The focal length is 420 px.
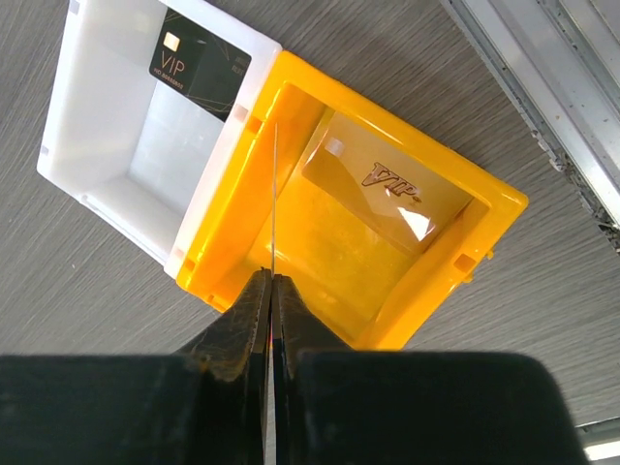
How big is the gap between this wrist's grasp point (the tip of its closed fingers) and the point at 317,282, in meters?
0.15

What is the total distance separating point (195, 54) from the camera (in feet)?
0.85

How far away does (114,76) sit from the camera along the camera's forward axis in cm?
25.6

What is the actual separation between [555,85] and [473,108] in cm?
6.4

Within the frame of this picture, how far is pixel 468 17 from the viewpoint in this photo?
23.4 centimetres

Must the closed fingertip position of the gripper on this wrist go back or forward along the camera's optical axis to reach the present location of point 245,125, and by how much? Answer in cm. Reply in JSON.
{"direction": "forward", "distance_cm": 4.8}

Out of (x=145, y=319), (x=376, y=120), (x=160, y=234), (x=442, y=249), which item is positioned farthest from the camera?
(x=145, y=319)

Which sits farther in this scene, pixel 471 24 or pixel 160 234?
pixel 160 234

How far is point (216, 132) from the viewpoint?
290mm

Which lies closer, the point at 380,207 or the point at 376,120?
the point at 376,120

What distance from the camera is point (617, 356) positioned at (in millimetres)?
247

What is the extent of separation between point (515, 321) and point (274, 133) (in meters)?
0.18

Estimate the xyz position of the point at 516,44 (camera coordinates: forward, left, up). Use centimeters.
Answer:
(23.8, -11.3, 10.4)

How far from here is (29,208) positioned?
0.39 metres

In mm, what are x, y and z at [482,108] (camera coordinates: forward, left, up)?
(233, -93, 67)

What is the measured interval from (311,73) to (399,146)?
0.161 ft

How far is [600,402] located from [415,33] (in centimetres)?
23.9

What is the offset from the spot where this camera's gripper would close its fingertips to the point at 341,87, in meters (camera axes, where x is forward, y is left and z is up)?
(0.030, -0.028, 0.079)

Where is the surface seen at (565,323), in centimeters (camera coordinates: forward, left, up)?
(25.1, -14.7, -5.2)

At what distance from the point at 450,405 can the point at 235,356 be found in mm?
49

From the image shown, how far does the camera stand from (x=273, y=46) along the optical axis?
0.18 metres

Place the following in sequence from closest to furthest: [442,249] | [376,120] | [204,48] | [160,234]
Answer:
[376,120] < [442,249] < [204,48] < [160,234]

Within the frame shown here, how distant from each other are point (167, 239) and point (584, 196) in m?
0.26

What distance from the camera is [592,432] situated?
0.869ft

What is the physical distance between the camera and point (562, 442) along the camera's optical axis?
0.03m

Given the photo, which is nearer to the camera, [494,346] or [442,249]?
[442,249]

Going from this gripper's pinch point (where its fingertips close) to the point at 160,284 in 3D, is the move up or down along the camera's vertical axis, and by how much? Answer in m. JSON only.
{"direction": "down", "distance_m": 0.028}
